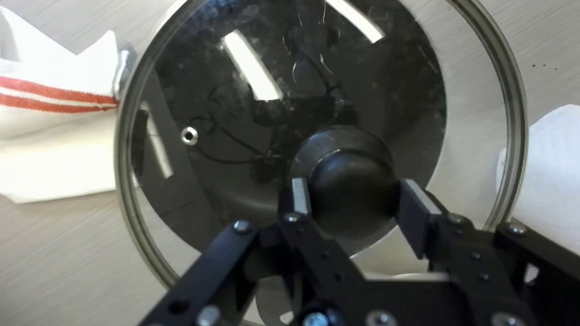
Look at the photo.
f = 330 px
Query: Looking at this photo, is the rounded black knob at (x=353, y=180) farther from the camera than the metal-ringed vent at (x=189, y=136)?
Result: No.
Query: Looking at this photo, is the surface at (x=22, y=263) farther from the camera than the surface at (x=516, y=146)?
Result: Yes.
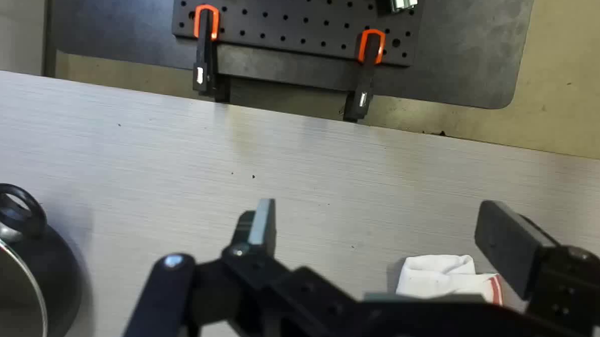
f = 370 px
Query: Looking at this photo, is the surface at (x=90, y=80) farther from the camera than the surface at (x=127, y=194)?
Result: Yes.
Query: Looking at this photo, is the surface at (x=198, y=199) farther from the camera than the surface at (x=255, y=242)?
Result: Yes.
